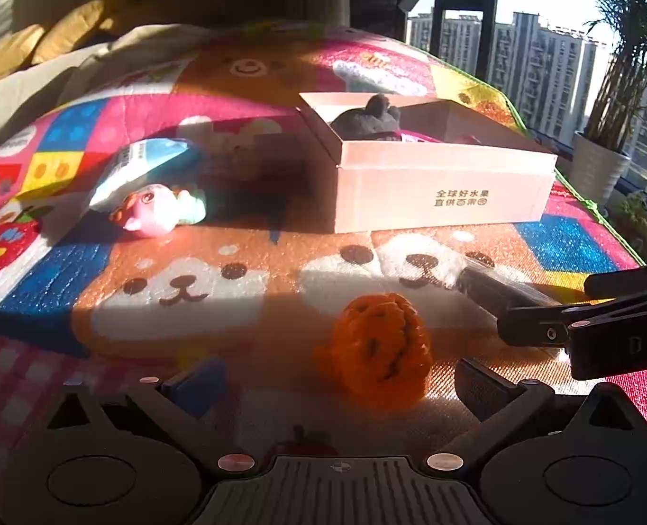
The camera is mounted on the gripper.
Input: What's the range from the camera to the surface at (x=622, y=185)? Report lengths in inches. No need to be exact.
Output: ~55 inches
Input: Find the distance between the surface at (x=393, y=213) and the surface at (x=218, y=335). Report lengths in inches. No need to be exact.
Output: ~6 inches
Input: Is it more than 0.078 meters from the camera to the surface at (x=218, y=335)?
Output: Yes
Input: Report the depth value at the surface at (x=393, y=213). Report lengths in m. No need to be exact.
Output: ~0.25 meters
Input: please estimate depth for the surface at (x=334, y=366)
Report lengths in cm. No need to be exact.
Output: ~15 centimeters
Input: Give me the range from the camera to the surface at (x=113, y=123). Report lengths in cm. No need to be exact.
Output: ~38 centimeters
